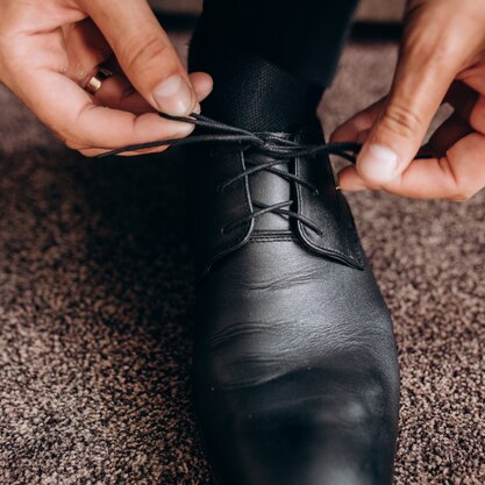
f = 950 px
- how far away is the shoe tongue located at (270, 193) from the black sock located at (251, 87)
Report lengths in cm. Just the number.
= 5
